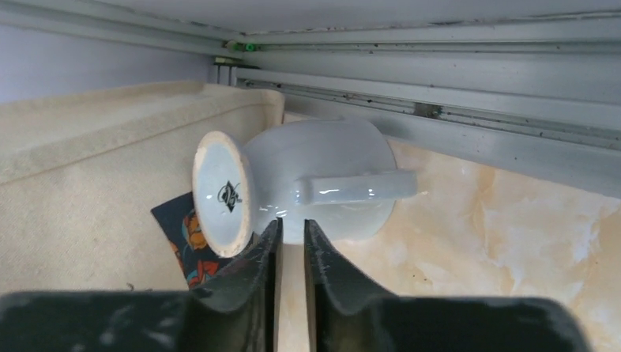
What's the range from the camera to the spot at pixel (305, 212)? (Unit: cm) Around 17.7 cm
Check whether the spot at pixel (366, 29) lies at a greater depth than the spot at pixel (310, 185). Yes
From the camera, how far is the spot at pixel (193, 226)? (Unit: cm) Around 19.9 cm
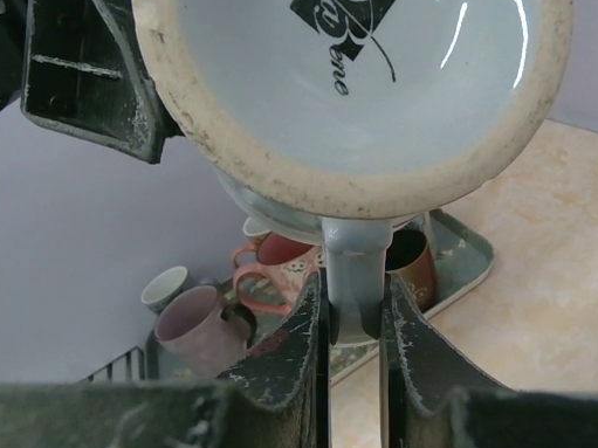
What's the range from the camera to the spot at pixel (391, 66)? (Unit: cm) Around 8.9 cm
Check whether the spot at pixel (187, 284) lies at a greater depth than the spot at pixel (236, 57). Yes
From the camera, how far is the spot at pixel (364, 304)? (Unit: cm) Around 11.6 cm
